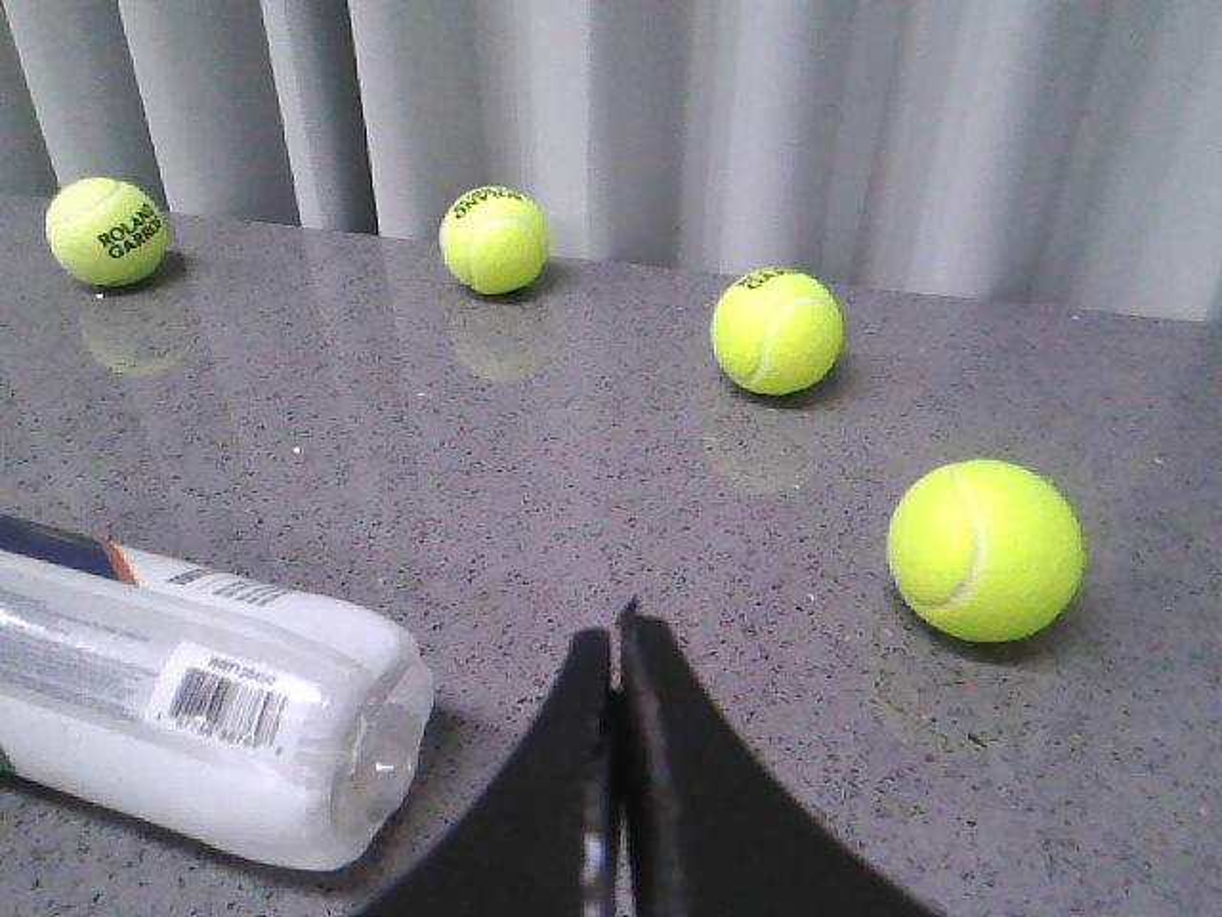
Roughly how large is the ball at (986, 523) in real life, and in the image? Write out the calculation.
Physical size ≈ 6.5 cm
Edge pixels: (986, 459), (986, 640)
Size in pixels = 640 − 459 = 181 px
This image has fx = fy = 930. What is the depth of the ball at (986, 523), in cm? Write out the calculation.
Distance = focal length × physical size / size in pixels = 930 × 6.5 / 181 = 33.4 cm
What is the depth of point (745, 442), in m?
0.463
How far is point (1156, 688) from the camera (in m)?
0.332
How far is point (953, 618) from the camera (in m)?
0.333
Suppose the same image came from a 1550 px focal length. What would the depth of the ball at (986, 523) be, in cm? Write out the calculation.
Distance = focal length × physical size / size in pixels = 1550 × 6.5 / 181 = 55.7 cm
